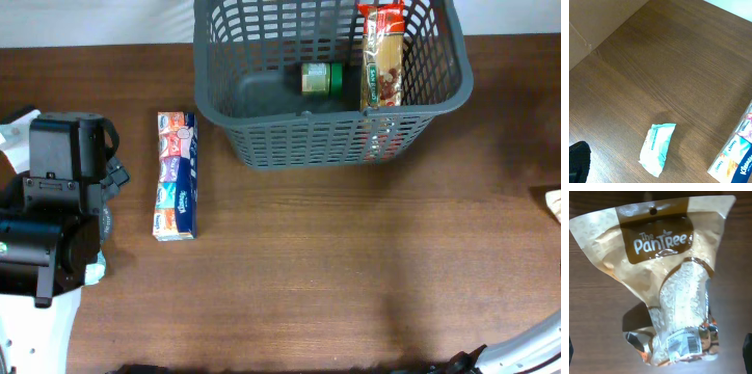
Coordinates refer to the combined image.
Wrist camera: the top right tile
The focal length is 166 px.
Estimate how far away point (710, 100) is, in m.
0.47
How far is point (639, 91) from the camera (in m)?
0.50
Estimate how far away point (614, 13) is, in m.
0.56
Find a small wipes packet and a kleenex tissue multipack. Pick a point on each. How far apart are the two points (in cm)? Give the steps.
Small wipes packet: pixel (657, 149), depth ≈ 38.6 cm
Kleenex tissue multipack: pixel (750, 134), depth ≈ 36.6 cm
Gap across the image ≈ 21.3 cm
Depth gap = 38.6 - 36.6 = 2.0 cm
Total distance = √(gap across the image² + depth gap²) = √(21.3² + 2.0²) = 21.4 cm
